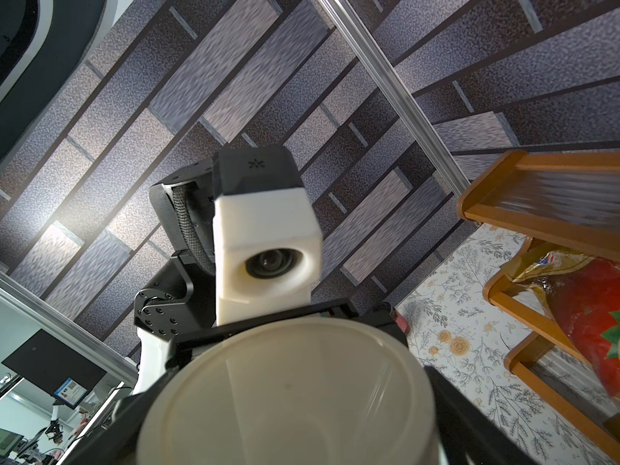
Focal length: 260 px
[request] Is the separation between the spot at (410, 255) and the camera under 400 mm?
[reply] No.
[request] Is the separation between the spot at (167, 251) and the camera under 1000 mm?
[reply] Yes.
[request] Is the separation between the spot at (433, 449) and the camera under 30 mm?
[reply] No.
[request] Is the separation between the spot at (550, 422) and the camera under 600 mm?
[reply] Yes.
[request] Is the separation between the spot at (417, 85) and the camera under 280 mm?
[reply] No.
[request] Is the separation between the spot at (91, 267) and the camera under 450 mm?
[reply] No.
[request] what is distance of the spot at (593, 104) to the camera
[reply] About 374 mm.
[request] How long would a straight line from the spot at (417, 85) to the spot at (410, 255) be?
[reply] About 421 mm.
